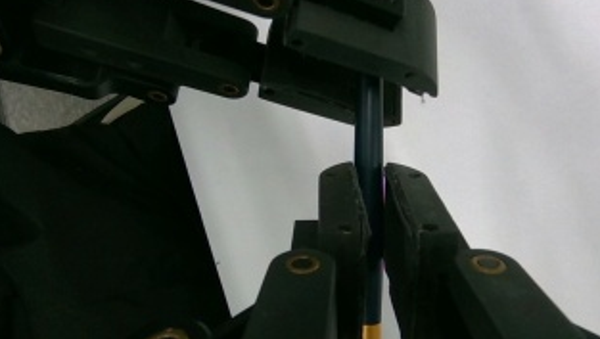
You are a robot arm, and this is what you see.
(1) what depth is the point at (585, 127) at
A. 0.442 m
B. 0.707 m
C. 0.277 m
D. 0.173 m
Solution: D
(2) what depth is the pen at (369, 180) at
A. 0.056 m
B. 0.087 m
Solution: B
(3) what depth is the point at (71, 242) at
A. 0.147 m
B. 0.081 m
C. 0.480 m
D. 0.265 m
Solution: D
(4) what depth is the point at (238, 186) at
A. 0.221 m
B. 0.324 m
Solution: A
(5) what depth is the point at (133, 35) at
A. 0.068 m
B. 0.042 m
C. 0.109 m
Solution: C
